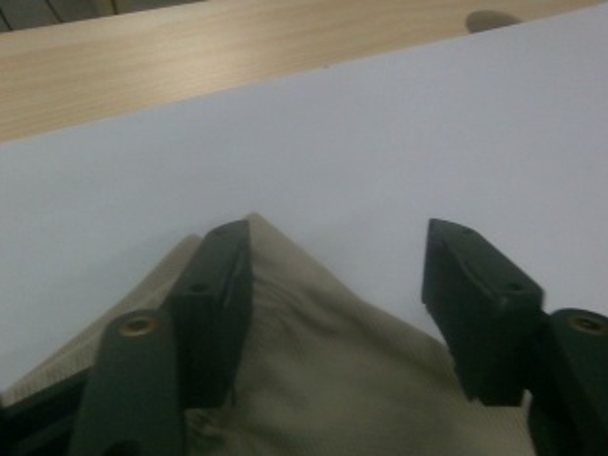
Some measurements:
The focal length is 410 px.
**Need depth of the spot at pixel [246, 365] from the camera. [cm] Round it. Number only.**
9

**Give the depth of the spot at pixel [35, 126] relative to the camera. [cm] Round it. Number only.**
18

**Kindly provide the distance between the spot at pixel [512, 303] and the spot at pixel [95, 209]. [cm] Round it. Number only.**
12

